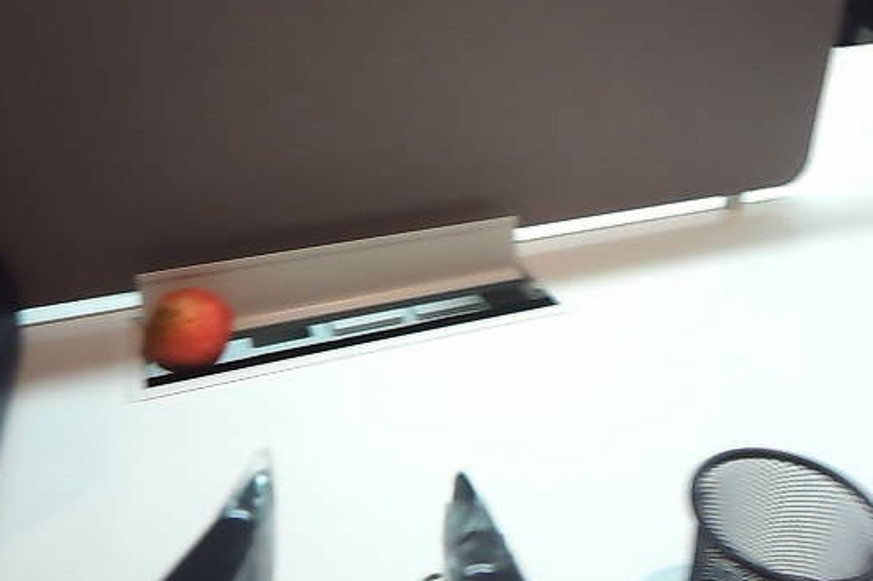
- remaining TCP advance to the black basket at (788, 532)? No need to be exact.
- Around 0.20 meters.
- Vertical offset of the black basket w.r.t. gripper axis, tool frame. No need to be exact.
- 0.26 meters down.
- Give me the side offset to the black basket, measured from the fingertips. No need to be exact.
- 0.19 meters to the right.
